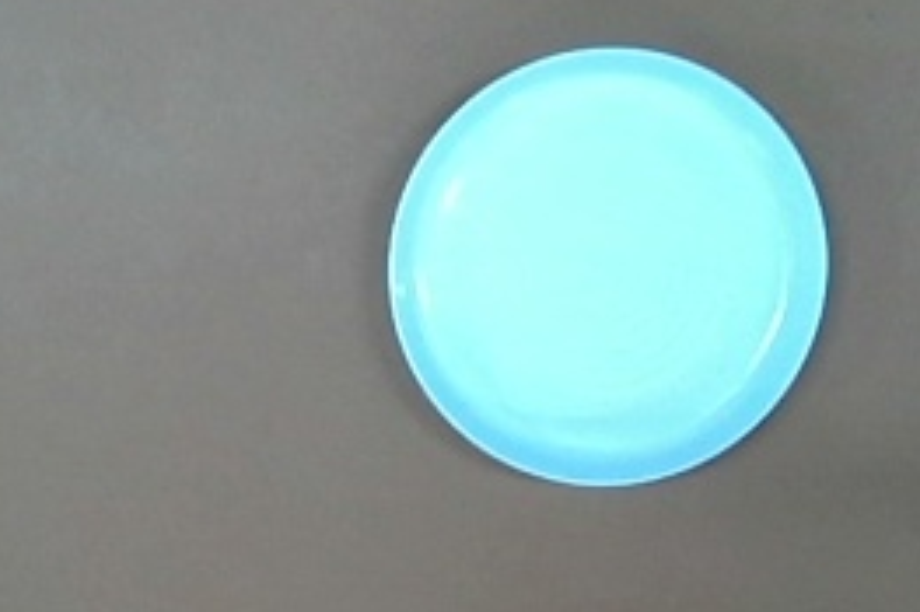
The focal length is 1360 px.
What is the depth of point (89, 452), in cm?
63.0
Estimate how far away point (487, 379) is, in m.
0.605
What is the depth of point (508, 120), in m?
0.583
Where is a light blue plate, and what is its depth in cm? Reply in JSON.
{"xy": [610, 264], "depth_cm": 59.1}
